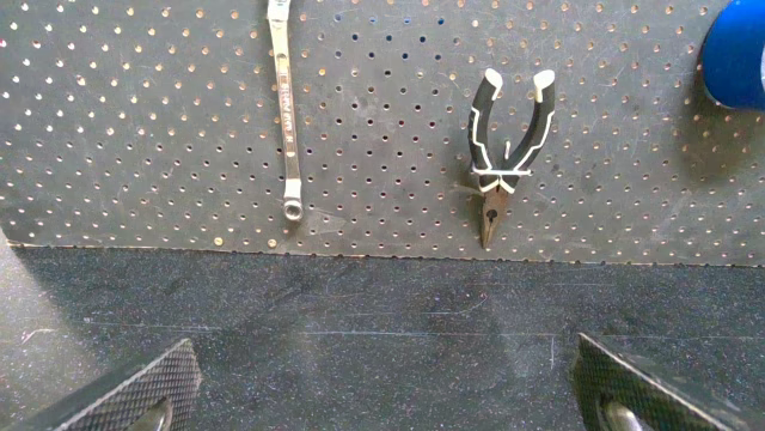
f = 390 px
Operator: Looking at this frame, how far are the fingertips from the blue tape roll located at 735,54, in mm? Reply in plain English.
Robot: Straight-line range from the fingertips to the blue tape roll located at 735,54: 359 millimeters.
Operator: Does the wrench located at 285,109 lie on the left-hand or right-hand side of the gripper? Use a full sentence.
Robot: With the gripper as reference, the wrench located at 285,109 sits to the left.
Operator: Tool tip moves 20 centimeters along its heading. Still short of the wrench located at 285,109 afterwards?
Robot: Yes
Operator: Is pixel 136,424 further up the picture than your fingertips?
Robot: No.
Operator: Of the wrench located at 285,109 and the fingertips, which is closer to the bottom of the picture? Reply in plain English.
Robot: The fingertips are closer to the bottom edge than the wrench located at 285,109.
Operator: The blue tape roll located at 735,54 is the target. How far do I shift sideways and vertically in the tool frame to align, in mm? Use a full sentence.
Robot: In the tool frame, pointing the fingers straight at the blue tape roll located at 735,54 calls for a shift of 249 millimeters right and 54 millimeters up.
